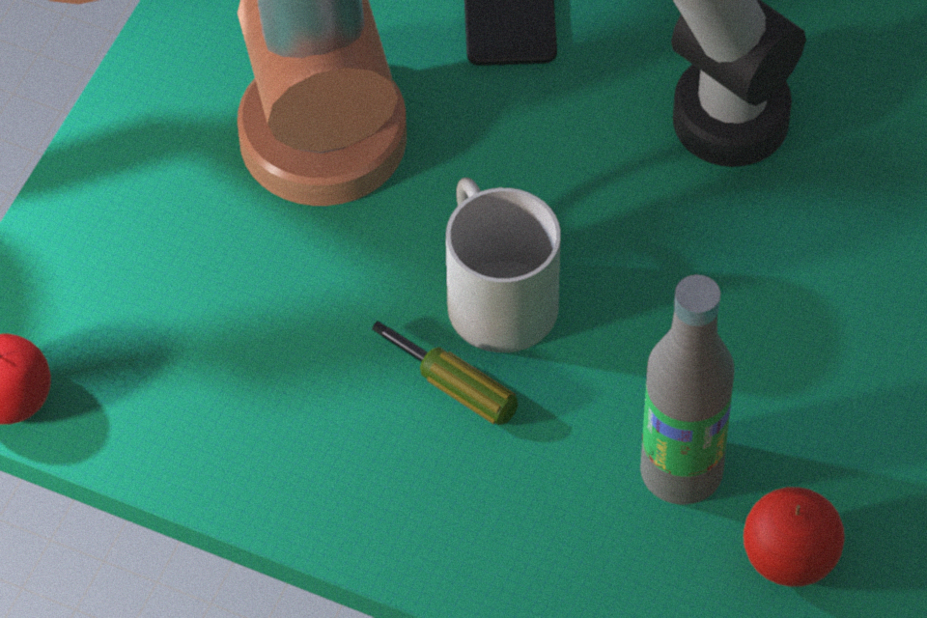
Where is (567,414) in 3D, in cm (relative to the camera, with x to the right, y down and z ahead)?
(7.6, 7.8, 244.7)

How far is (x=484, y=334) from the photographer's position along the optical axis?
2.46 m

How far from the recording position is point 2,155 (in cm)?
348.6

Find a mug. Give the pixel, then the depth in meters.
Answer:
(502,267), 2.514 meters

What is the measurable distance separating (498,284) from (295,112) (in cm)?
20.4

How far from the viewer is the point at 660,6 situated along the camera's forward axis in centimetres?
265.4

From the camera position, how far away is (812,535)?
91.32 inches

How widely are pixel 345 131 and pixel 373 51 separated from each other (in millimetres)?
71

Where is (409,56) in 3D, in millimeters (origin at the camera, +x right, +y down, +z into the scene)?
(-42, -199, 2629)

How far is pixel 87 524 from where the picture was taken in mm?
3243

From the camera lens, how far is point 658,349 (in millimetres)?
2294

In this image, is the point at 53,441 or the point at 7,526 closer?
the point at 53,441

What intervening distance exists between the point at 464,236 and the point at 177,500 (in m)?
0.29

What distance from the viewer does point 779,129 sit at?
255.0 centimetres

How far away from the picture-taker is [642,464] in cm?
240.5

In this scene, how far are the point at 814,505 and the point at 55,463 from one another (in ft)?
1.81

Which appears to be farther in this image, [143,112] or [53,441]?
[143,112]

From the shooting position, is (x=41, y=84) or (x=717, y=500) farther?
(x=41, y=84)
